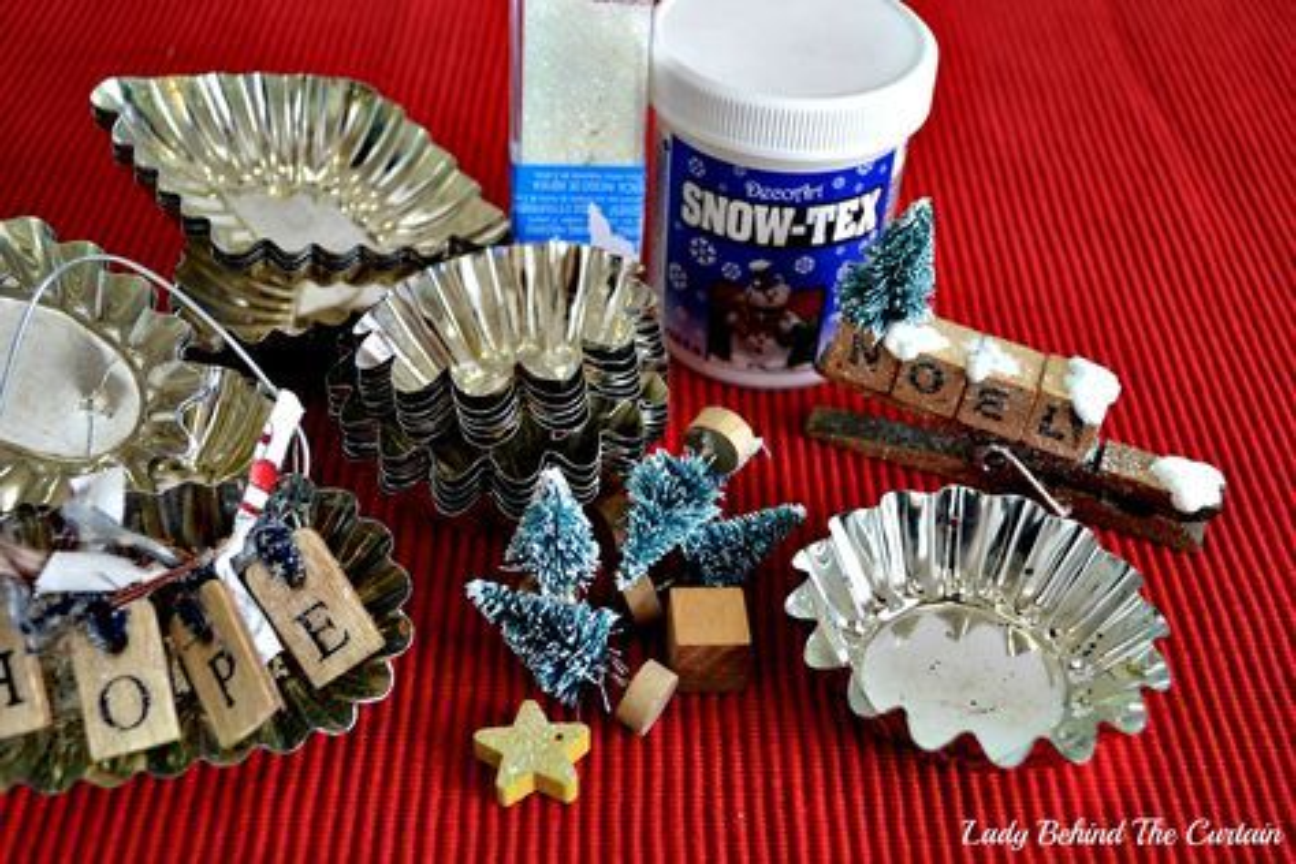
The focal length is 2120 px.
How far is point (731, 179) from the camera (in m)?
0.414
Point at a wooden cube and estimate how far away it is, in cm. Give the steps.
Position in the image: (709, 638)
Opposite edges: (701, 589), (717, 690)
Apparent size = sqrt((717 - 701)**2 + (690 - 589)**2) = 102 px
Real size ~ 1.8 cm
Depth = focal length * real size / apparent size = 2120 * 1.8 / 102 = 37.4 cm
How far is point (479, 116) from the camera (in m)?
0.529
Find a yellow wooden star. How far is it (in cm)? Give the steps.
Position in the image: (534, 756)
Opposite edges: (474, 750), (586, 753)
Apparent size = sqrt((586 - 474)**2 + (753 - 750)**2) = 112 px
Real size ~ 1.9 cm
Depth = focal length * real size / apparent size = 2120 * 1.9 / 112 = 36.0 cm
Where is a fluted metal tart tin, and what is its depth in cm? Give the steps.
Position in the image: (293, 190)
Opposite edges: (97, 113), (496, 239)
Apparent size = sqrt((496 - 97)**2 + (239 - 113)**2) = 418 px
Real size ~ 8.9 cm
Depth = focal length * real size / apparent size = 2120 * 8.9 / 418 = 45.1 cm
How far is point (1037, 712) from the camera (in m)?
0.371
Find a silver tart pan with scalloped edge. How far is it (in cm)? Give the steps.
Position in the image: (982, 622)
Opposite edges: (794, 564), (1168, 679)
Apparent size = sqrt((1168 - 794)**2 + (679 - 564)**2) = 391 px
Real size ~ 7.1 cm
Depth = focal length * real size / apparent size = 2120 * 7.1 / 391 = 38.5 cm
